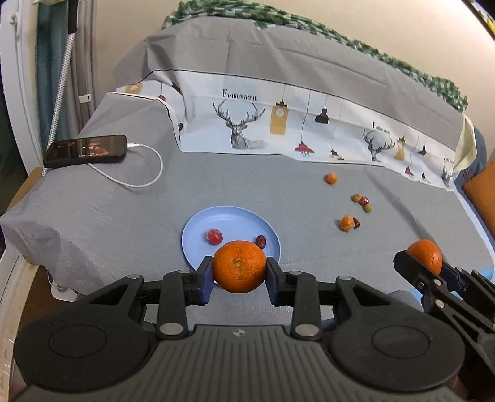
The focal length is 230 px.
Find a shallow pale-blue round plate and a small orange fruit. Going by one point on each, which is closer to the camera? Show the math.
Shallow pale-blue round plate: at (236, 224), depth ≈ 50.3 cm
Small orange fruit: at (239, 263), depth ≈ 12.9 cm
Comparison: 12.9 < 50.3
Answer: small orange fruit
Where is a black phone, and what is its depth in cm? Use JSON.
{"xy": [107, 148], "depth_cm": 34.7}
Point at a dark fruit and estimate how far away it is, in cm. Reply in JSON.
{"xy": [213, 236], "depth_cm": 44.4}
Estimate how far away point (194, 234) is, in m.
0.456
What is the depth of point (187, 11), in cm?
61.3
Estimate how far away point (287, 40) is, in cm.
64.0
